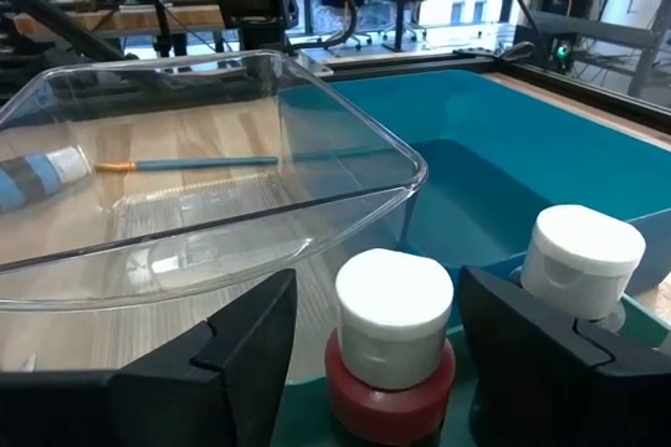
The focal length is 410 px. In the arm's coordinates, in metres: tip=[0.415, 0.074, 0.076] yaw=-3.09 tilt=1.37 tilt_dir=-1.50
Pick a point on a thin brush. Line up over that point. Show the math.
Thin brush: pixel (178, 163)
Spot straight below the gripper: (387, 288)
Gap right in the picture ≈ -0.170 m
Gap up in the picture ≈ 0.252 m
Picture right, in the arm's axes = (cos(yaw), sin(yaw)) = (cos(-3.09), sin(-3.09)) = (-0.999, -0.052)
Picture up, in the arm's axes = (-sin(yaw), cos(yaw)) = (0.052, -0.999)
Move = gap right · picture right + gap up · picture up = -0.170 · (-0.999, -0.052) + 0.252 · (0.052, -0.999) = (0.183, -0.243) m
Target = tip + move = (0.415, 0.074) + (0.183, -0.243) = (0.598, -0.169) m
Distance to move = √(0.183² + (-0.243)²) = 0.304 m
Lined up to begin with (within 0.02 m)? 0.304 ≥ 0.02, so no
